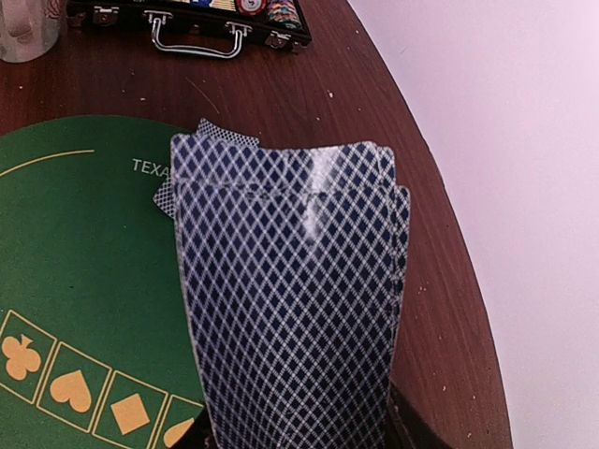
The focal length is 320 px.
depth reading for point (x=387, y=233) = 7.5 centimetres
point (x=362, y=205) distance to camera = 7.4 centimetres
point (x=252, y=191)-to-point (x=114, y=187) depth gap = 15.2 centimetres
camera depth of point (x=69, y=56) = 22.3 centimetres
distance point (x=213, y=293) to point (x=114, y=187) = 20.7 centimetres
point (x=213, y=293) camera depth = 6.6 centimetres
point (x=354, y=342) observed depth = 7.2 centimetres
